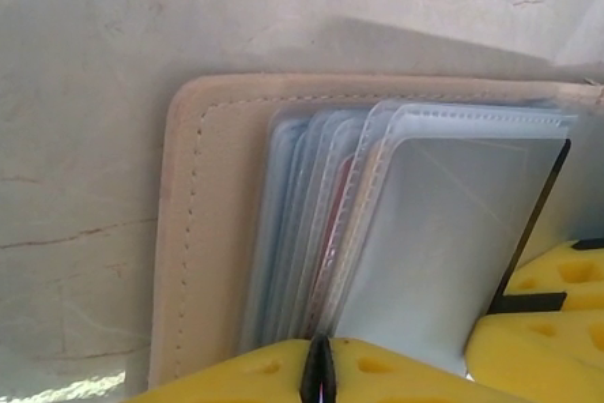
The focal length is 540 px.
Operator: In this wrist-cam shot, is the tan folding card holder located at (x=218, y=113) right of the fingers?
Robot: no
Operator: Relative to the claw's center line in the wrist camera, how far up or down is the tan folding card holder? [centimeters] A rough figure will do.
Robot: 5 up
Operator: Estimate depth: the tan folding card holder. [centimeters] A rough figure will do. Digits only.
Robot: 7
